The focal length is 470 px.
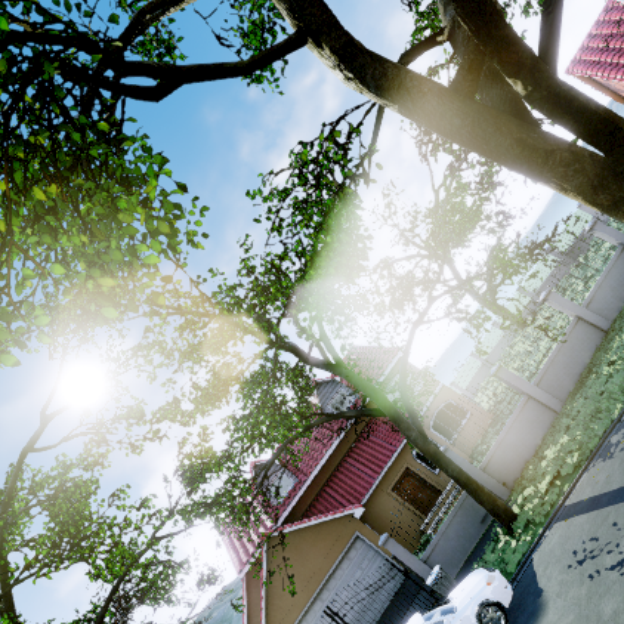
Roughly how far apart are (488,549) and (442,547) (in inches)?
72.5

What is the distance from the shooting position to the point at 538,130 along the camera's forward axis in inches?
175

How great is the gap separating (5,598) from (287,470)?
52.4 feet

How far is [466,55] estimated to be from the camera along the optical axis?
14.7 ft

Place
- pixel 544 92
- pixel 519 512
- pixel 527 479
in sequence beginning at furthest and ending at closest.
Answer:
pixel 527 479 > pixel 519 512 > pixel 544 92

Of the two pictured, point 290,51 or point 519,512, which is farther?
point 519,512

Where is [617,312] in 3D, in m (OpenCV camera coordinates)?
(11.26, 0.11, 18.69)

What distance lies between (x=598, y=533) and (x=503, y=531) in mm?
5215

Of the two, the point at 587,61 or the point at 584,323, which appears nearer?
the point at 584,323

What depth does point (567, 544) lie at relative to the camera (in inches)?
414

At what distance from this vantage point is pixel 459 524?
52.9ft

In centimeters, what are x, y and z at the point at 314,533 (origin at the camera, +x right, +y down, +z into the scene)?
(2, 957, 1998)

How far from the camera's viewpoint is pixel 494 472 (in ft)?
54.8

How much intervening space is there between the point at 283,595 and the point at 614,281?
18.1 m

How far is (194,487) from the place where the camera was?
17.9 m

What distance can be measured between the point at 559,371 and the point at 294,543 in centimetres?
1256

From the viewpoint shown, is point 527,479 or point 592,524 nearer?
point 592,524

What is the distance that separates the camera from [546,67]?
3.67 metres

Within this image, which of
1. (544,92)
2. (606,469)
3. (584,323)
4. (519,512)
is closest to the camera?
(544,92)

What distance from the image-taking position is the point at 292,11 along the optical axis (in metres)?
5.11

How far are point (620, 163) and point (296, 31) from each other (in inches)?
130

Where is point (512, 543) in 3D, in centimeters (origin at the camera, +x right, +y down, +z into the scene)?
(529, 623, 1284)

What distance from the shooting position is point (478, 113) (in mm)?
4453
